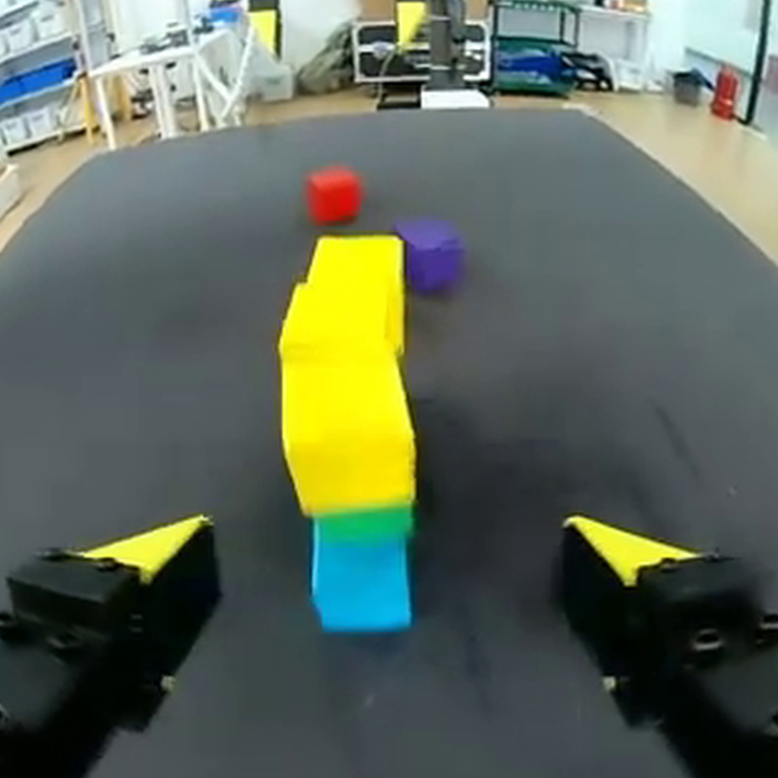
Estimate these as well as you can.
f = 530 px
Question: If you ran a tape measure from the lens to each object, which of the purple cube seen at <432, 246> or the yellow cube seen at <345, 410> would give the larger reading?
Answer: the purple cube

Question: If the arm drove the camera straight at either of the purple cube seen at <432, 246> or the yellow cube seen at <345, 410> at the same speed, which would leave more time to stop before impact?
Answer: the purple cube

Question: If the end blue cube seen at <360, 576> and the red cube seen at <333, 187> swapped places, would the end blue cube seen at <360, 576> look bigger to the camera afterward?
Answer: no

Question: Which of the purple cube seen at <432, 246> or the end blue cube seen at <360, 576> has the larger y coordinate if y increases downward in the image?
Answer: the end blue cube

